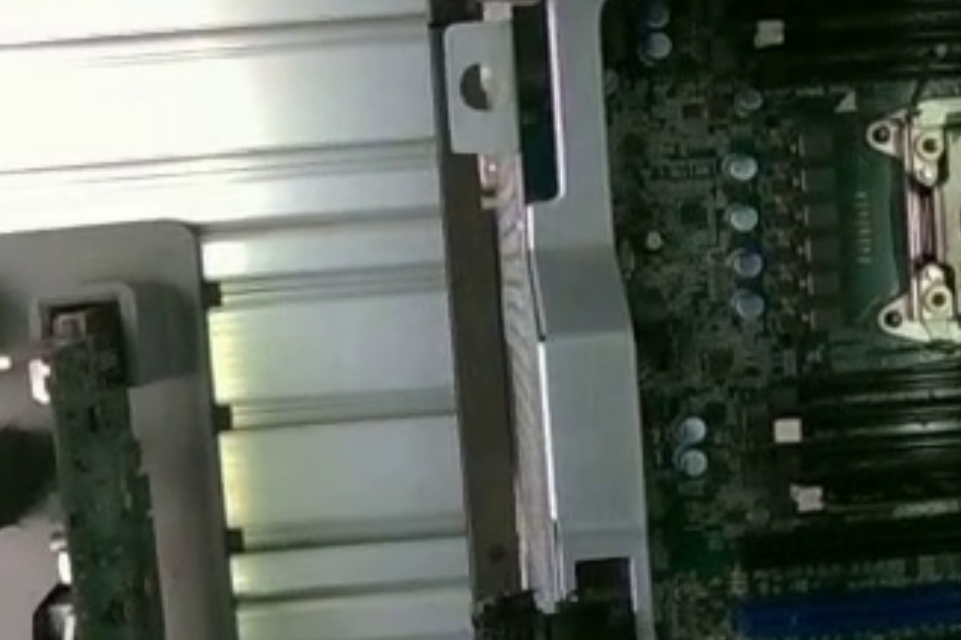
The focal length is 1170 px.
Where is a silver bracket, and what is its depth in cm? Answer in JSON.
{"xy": [479, 51], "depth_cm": 21.7}
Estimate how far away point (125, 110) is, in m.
0.37
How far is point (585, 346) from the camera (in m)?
0.20
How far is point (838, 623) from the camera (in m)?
0.35
